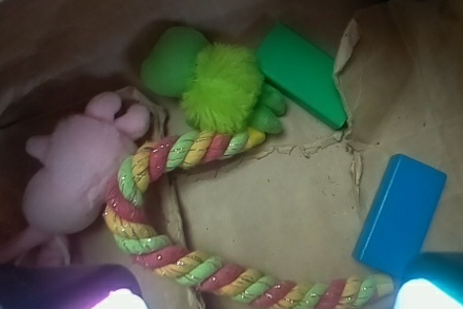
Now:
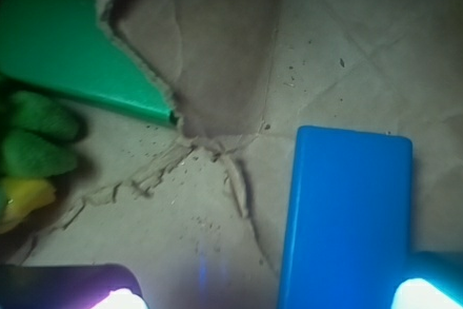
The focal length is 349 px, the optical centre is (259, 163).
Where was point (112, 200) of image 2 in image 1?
[288, 153]
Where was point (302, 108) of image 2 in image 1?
[397, 140]
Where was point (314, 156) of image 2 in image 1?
[402, 167]
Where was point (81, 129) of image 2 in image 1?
[285, 111]
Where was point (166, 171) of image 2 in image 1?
[321, 148]
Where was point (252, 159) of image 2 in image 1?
[366, 157]
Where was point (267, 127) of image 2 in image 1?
[378, 143]
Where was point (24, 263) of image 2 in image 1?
[230, 170]
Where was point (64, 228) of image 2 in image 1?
[258, 159]
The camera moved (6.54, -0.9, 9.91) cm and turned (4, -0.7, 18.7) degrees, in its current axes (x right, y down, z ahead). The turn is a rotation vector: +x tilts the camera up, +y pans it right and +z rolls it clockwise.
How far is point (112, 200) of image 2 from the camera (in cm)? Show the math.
Match in image 1: (288, 153)
Lens distortion: small
Without the rotation = (288, 153) rotated by (-4, 0.7, -18.7) degrees = (291, 167)
Parallax in x = 291 - 112 = 179 px
Pixels from centre = 291 - 259 = 32 px
Depth = (focal length × move right - pixels from centre × move ahead) / parallax = (349 × 6.54 - 32 × 9.91) / 179 = (2282.46 - 317.12) / 179 = 1965.34 / 179 = 11.0 cm
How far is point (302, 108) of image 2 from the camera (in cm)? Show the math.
Match in image 1: (397, 140)
Lens distortion: small
Without the rotation = (397, 140) rotated by (-4, 0.7, -18.7) degrees = (390, 120)
Parallax in x = 390 - 302 = 88 px
Pixels from centre = 390 - 259 = 131 px
Depth = (focal length × move right - pixels from centre × move ahead) / parallax = (349 × 6.54 - 131 × 9.91) / 88 = (2282.46 - 1298.21) / 88 = 984.25 / 88 = 11.2 cm
